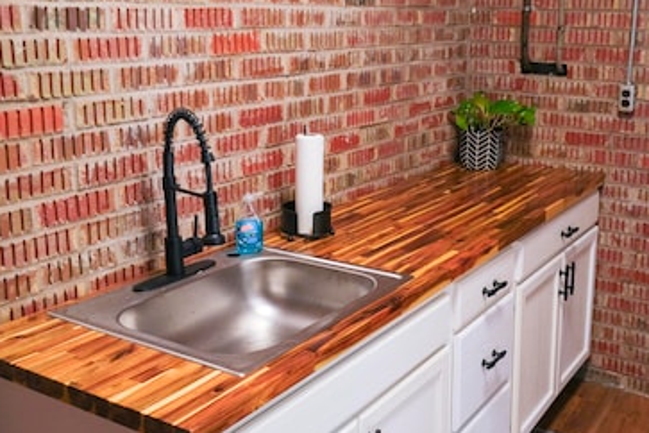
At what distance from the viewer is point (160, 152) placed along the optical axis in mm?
1839

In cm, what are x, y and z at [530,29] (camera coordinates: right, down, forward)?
(84, -76, 297)

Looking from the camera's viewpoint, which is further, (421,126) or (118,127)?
(421,126)

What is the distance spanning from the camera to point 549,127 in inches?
119

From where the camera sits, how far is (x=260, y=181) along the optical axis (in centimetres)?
216

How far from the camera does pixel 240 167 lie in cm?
208

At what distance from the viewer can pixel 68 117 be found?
1.62m

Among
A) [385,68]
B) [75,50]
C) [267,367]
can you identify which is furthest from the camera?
[385,68]

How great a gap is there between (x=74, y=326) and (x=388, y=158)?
144cm

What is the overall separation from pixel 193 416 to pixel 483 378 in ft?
3.88

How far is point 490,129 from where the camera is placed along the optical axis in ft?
9.73

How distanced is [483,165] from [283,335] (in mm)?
1442

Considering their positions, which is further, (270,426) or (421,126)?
(421,126)

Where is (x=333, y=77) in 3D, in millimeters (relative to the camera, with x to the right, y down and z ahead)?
(30, -446, 2400)

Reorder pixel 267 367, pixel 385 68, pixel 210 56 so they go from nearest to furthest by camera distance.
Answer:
pixel 267 367
pixel 210 56
pixel 385 68

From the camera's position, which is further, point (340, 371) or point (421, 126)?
point (421, 126)

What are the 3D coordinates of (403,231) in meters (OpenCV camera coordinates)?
(0.23, 0.04, 2.19)

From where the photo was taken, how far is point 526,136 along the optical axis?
308cm

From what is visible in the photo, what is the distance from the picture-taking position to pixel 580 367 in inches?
119

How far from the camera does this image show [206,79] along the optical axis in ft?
6.35

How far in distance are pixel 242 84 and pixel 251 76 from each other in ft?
0.15

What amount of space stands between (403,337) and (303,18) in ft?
3.37

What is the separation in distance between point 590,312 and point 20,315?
2222 mm
